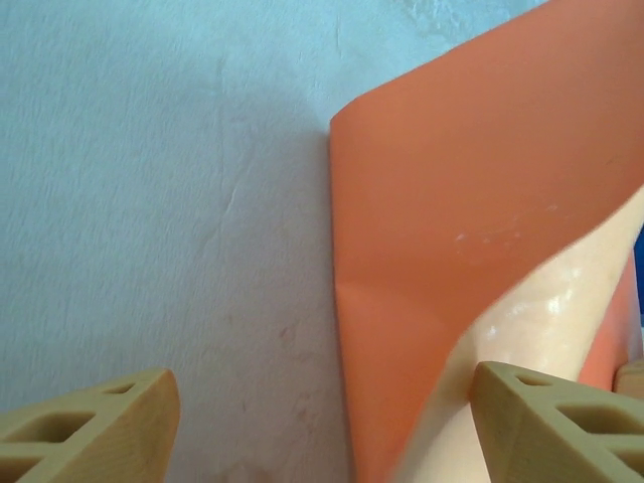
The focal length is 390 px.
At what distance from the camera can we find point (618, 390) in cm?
21.5

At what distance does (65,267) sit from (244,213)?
0.211 feet

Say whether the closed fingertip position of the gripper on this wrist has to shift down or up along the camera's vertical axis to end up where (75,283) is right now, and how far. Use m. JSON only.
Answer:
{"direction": "up", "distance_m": 0.021}

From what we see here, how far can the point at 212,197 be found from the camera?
0.150 m

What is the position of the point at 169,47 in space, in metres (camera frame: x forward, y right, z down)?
(0.145, -0.055, -0.071)

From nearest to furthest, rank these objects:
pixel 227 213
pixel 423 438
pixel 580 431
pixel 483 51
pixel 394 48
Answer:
pixel 580 431 → pixel 423 438 → pixel 483 51 → pixel 227 213 → pixel 394 48

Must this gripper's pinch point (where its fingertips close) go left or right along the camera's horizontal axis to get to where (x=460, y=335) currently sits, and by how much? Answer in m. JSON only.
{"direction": "right", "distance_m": 0.035}

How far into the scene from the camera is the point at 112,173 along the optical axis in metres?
0.128

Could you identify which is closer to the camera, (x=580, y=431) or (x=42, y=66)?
(x=580, y=431)

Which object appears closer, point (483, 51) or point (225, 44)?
point (483, 51)

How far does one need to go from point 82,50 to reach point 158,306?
87 mm

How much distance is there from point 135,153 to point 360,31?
0.146 m

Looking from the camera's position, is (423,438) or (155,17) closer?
(423,438)

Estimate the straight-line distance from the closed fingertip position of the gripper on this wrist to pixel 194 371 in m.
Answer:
0.065

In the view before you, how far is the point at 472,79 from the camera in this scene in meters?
0.127

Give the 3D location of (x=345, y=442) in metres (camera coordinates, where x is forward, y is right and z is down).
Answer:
(0.179, 0.013, 0.093)

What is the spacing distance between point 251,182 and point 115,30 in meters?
0.070

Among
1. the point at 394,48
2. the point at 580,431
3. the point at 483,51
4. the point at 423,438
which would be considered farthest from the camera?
the point at 394,48

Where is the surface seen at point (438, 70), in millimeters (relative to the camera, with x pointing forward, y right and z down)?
(137, 42, -59)

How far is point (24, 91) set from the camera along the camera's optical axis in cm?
11.5

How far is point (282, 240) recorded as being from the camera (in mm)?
168

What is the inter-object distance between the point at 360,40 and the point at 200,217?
0.458ft

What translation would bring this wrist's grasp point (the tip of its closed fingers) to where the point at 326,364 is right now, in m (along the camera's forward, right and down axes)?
(0.083, 0.003, 0.022)

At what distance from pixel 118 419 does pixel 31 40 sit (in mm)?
116

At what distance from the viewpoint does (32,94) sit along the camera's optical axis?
116 mm

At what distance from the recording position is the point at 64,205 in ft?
0.389

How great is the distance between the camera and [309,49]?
19.0 cm
